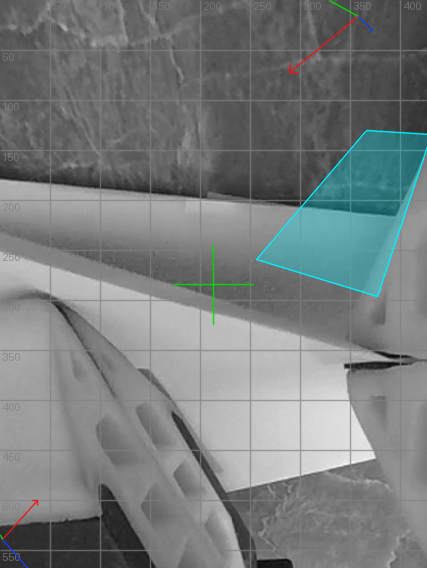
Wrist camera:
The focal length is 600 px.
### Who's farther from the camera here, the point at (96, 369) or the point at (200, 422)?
point at (200, 422)

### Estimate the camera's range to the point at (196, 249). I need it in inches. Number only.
4

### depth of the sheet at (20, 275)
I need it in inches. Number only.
4

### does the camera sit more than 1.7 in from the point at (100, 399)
yep

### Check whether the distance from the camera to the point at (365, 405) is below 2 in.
nope

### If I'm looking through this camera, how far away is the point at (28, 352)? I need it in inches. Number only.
4

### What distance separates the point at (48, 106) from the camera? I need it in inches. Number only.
3

